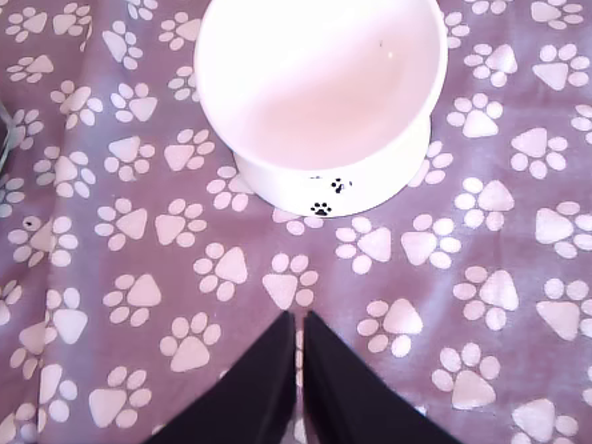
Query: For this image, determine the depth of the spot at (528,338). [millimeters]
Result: Close to 303 millimeters.
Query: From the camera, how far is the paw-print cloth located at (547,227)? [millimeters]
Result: Roughly 326 millimeters from the viewpoint.
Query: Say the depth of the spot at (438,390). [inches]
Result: Estimated at 11.8 inches.
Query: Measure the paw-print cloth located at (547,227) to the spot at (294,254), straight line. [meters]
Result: I get 0.137 meters.
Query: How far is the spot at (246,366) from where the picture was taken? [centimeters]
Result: Around 10.3 centimeters.
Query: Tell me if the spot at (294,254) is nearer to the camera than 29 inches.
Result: yes
